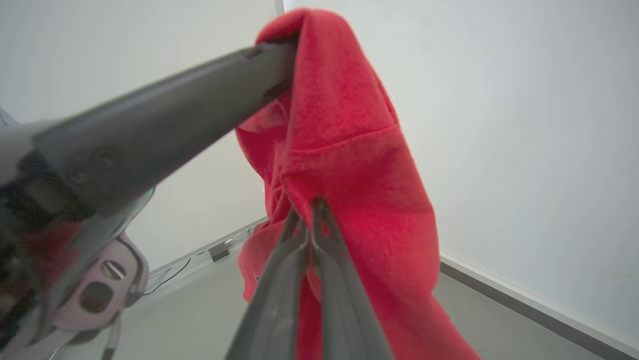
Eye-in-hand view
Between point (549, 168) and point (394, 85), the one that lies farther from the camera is point (394, 85).
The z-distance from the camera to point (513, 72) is 0.407 m.
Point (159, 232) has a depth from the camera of 0.710 m.
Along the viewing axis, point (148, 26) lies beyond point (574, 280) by 0.161 m.
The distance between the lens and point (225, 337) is 0.646 m.
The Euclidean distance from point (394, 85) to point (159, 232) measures 0.774 m.
